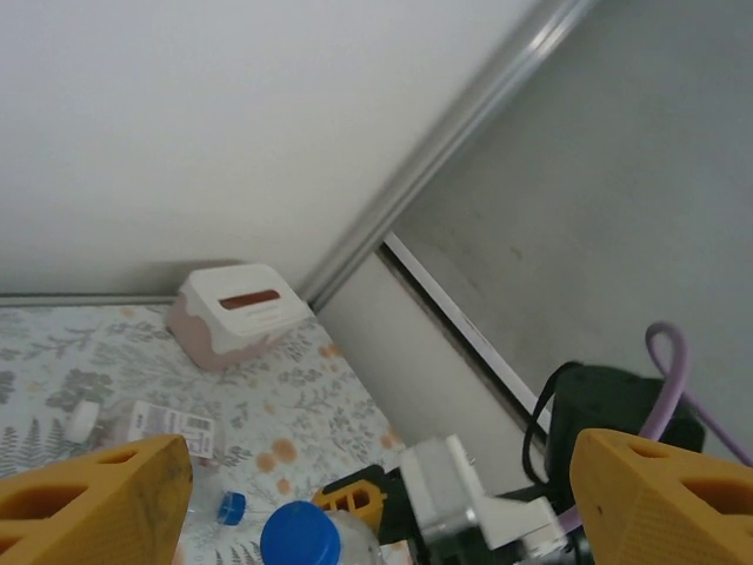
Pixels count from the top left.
Q: Relative to my gripper, is the bottle at column 301, row 534 on the left or the right?
A: Left
Q: in gripper-cam coordinates, is the bottle at column 301, row 534 an up move or a down move?
A: Down
Q: Along the approach direction, how far is the bottle at column 301, row 534 past the fingertips in millimetres?
A: 52 millimetres
